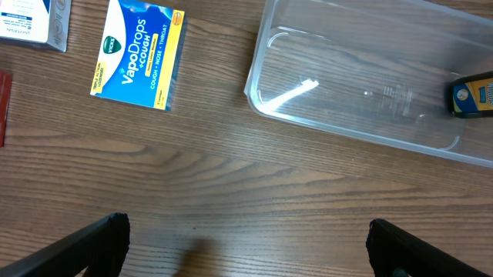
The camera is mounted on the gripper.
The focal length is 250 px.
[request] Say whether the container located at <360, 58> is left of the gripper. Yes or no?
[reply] no
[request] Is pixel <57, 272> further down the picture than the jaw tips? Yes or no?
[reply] Yes.
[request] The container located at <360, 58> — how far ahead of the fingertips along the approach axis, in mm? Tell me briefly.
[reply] 266 mm or so.
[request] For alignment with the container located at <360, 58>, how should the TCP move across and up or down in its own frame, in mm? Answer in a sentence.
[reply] You'd move 147 mm right and 24 mm up.
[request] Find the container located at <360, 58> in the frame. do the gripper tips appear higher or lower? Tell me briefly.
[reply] The gripper tips are lower in the frame.
